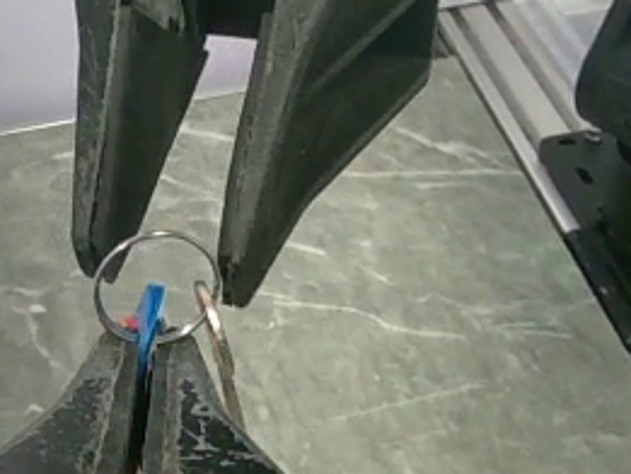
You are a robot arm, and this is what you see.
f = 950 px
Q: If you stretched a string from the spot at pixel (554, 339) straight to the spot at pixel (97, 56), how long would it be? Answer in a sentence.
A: The spot at pixel (554, 339) and the spot at pixel (97, 56) sit about 40.6 cm from each other.
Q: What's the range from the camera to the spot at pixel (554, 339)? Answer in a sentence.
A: From where the picture was taken, the spot at pixel (554, 339) is about 52.5 cm away.
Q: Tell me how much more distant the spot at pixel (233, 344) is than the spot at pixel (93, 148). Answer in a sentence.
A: The depth gap between the spot at pixel (93, 148) and the farther spot at pixel (233, 344) is 36.9 cm.
